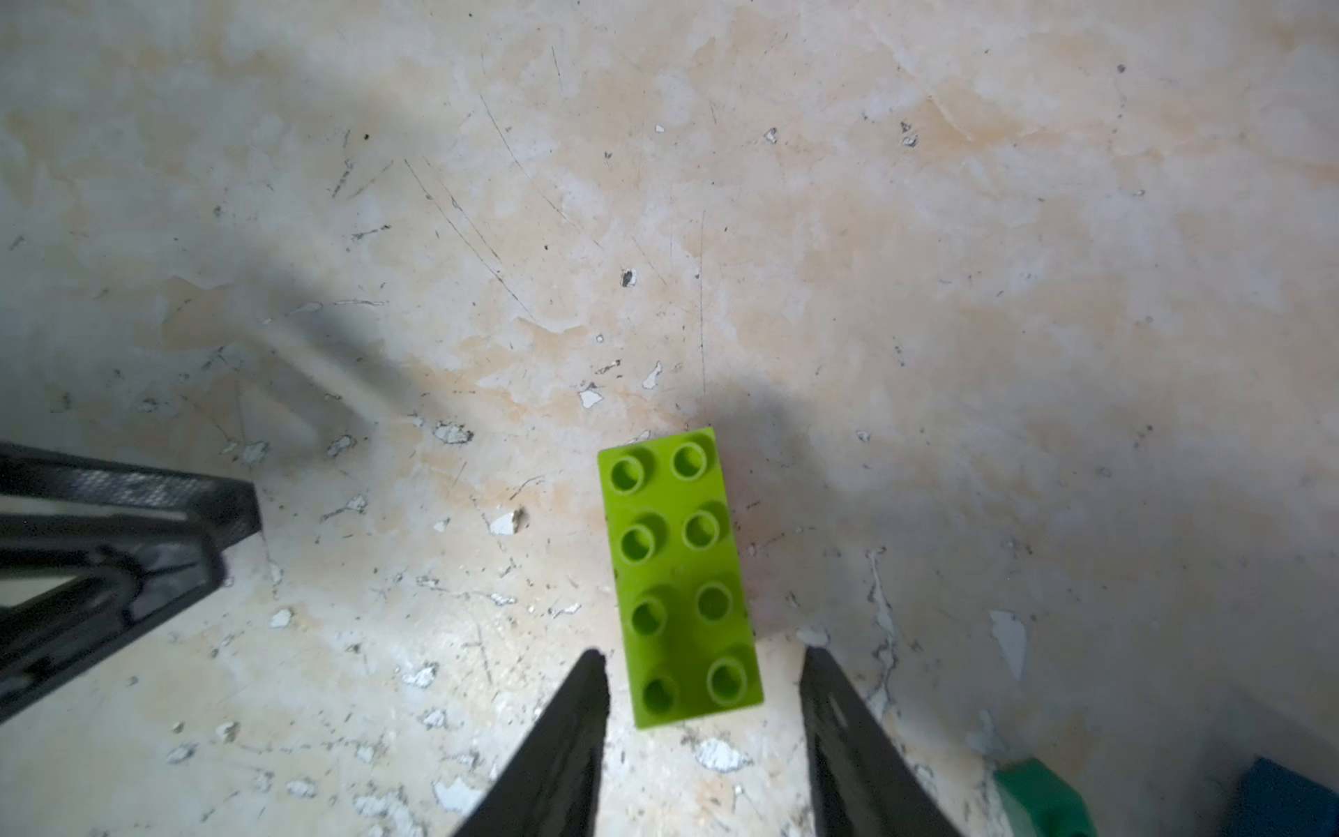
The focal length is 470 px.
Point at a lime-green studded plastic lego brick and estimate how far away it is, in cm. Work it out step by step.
Position in the image: (677, 572)
Endpoints: (616, 589), (740, 567)
Size in the image = √((740 - 616)² + (589 - 567)²) = 126 px
Actual size ≈ 3.0 cm
Depth = focal length × actual size / size in the image = 470 × 3.0 / 126 = 11.2 cm
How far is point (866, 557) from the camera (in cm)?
15.8
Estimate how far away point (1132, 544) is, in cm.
15.4
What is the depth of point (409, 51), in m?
0.206
